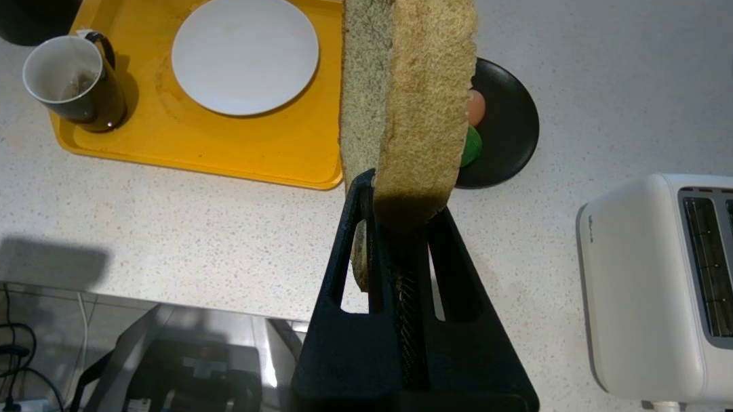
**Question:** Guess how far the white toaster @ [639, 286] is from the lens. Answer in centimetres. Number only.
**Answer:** 45.4

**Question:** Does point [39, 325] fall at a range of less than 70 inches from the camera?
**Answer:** yes

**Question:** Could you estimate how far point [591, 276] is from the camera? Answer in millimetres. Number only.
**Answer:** 537

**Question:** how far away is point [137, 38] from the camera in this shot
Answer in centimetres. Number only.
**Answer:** 62.5

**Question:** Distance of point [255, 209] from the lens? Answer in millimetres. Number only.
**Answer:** 563

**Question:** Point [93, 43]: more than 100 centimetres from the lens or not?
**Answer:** no

